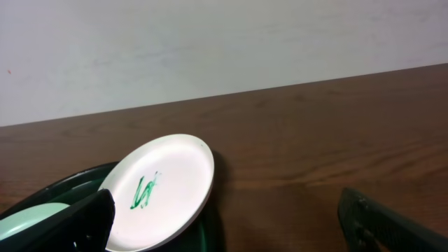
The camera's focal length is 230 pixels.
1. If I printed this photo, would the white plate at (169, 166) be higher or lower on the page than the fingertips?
higher
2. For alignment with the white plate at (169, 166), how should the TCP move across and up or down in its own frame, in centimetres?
left by 8.7; down by 14.4
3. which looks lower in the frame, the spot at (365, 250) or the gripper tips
the spot at (365, 250)
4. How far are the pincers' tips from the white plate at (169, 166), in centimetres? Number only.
28.9
